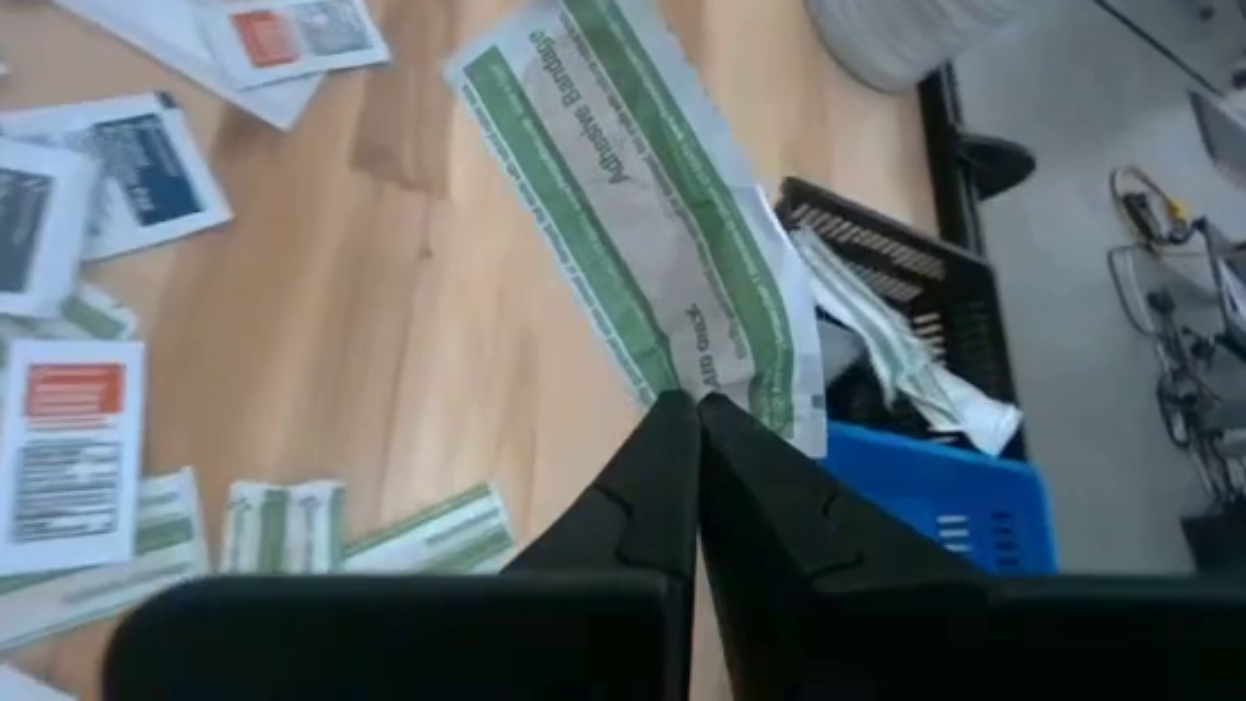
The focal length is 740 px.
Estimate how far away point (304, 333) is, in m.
0.24
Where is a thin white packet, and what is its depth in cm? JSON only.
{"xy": [279, 37], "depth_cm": 27.3}
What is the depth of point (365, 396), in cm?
24.9
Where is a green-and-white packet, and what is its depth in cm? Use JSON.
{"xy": [575, 82], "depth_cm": 11.4}
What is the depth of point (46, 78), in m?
0.23
